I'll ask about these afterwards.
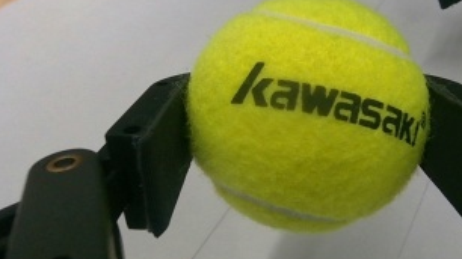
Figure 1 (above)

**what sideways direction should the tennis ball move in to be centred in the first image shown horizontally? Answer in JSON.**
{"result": "left"}

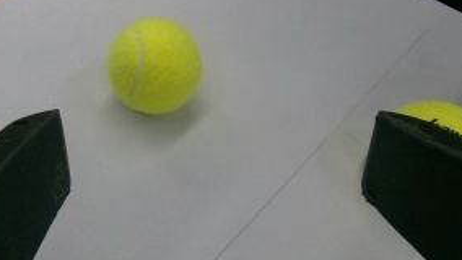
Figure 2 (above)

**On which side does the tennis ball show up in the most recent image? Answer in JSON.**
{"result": "left"}

